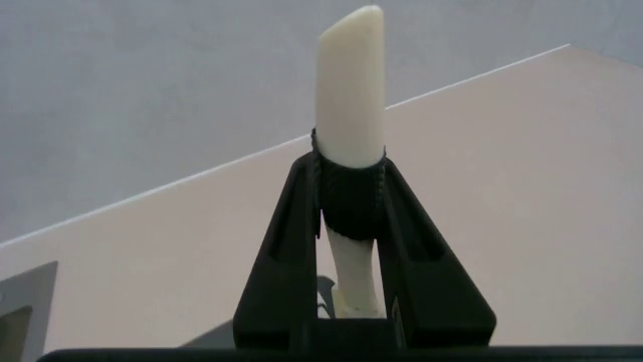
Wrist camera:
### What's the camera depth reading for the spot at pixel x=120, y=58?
18.4 in

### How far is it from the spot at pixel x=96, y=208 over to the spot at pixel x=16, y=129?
6.4 in

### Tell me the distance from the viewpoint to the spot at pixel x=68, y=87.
18.0 in

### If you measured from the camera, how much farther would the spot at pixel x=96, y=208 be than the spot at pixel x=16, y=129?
4.1 in

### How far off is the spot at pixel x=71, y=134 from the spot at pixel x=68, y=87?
2.7 in

